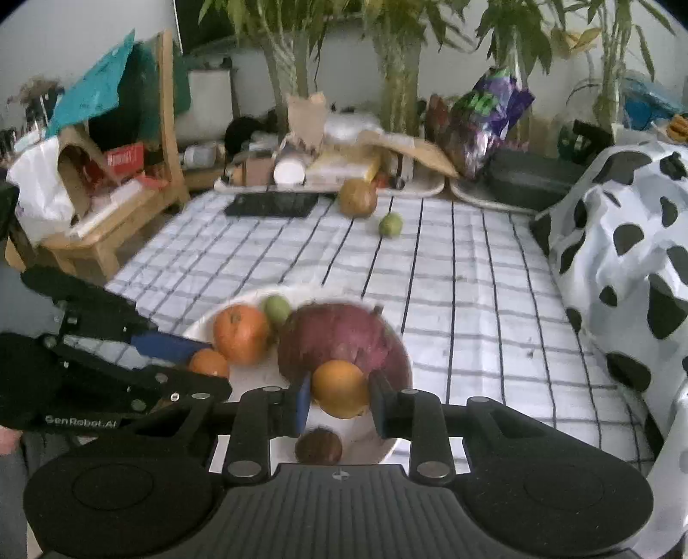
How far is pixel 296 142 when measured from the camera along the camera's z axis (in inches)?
20.17

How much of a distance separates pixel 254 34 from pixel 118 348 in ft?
2.120

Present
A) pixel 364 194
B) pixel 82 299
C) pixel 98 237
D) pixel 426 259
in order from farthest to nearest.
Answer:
pixel 98 237
pixel 364 194
pixel 426 259
pixel 82 299

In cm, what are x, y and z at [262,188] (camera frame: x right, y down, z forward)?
(-13.6, -19.3, 52.5)

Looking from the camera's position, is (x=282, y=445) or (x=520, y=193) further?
(x=520, y=193)

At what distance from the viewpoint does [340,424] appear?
22.5 cm

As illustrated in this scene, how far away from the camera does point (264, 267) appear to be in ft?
1.255

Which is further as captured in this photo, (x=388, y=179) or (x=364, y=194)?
(x=388, y=179)

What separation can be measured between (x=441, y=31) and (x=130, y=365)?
0.681 metres

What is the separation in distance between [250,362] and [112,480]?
0.692 feet

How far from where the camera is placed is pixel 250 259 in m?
0.398

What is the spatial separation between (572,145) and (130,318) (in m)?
0.697

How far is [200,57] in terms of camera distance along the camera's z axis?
0.841 meters

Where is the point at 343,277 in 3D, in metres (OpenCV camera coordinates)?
(0.003, -0.024, 0.355)

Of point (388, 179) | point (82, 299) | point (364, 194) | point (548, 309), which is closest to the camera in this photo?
point (82, 299)

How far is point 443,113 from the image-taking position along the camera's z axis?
75.5cm

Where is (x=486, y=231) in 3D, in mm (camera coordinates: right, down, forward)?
(198, -92, 401)

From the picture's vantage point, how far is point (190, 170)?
93.8 centimetres

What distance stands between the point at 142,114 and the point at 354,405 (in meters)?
1.097

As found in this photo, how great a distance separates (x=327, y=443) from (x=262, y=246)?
0.294m

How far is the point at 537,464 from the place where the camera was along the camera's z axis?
0.052 metres

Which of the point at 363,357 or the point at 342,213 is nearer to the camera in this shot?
the point at 363,357

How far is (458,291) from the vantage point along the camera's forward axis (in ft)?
1.061
